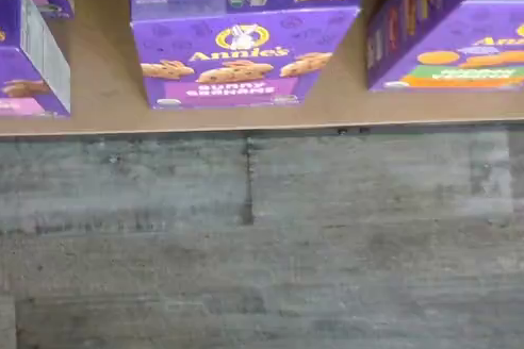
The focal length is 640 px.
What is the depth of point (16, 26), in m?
0.381
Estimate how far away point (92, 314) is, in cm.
63.5
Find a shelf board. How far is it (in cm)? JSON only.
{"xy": [108, 97], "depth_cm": 58.3}
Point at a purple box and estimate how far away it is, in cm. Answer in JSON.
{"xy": [229, 36], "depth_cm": 41.2}
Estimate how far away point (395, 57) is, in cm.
50.6
